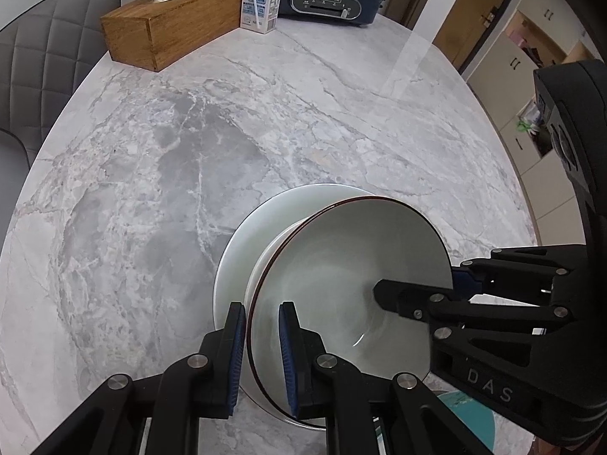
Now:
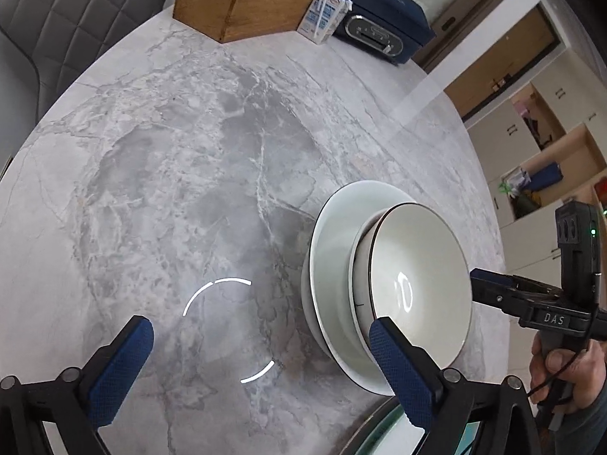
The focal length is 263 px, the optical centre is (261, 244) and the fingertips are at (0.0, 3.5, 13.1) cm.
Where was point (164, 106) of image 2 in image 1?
[107, 161]
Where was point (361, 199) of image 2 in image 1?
[288, 209]
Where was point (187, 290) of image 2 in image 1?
[145, 333]
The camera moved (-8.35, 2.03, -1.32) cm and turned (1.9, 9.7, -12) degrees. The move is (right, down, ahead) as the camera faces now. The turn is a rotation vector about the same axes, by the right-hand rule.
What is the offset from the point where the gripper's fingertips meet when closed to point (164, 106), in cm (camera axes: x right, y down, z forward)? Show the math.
Match in image 1: (107, 161)
Lens distortion: too large to triangulate
Estimated depth ≈ 22.1 cm
Right of the camera ≈ -9.5 cm
Down from the camera ≈ -13.7 cm
Offset = (right, down, depth) - fingertips = (-9.5, -13.7, 22.1) - (0.0, 3.5, 13.1) = (-9.5, -17.2, 9.0) cm
Between the fingers? no
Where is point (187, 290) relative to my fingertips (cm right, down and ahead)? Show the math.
Match in image 1: (145, 333)
Lens distortion: too large to triangulate
Estimated depth ≈ 17.8 cm
Right of the camera = (x - centre x) * depth / focal length = (187 - 261) * 17.8 / 263 = -5.0 cm
Down from the camera = (y - centre y) * depth / focal length = (290 - 244) * 17.8 / 263 = 3.1 cm
Offset = (right, down, depth) - fingertips = (-5.0, 3.1, 17.8) - (0.0, 3.5, 13.1) = (-5.0, -0.4, 4.7) cm
Between the fingers? no
